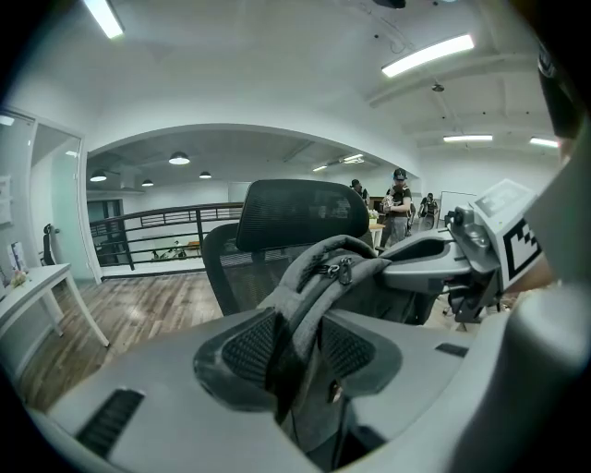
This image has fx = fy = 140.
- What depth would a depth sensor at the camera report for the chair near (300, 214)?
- 0.3 m
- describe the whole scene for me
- The view is a fisheye shot of a bright indoor space with white walls, a wood-look floor and strip lights on the ceiling. A dark railing runs along the left side near a white table, and a few people are standing in the background on the right. In the foreground, the gripper is at a dark grey fabric item with a zipper, in front of a mesh-backed chair.
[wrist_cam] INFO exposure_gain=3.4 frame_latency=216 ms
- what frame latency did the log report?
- The log reported a frame latency of 216 ms.
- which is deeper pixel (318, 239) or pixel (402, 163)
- Pixel (402, 163)
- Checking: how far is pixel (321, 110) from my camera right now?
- 2.0 m
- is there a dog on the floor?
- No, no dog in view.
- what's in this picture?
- A wide-angle gripper view of a grey zippered bag or strap bundle between the gripper's jaws, with a black mesh office chair and a bright open room behind it.
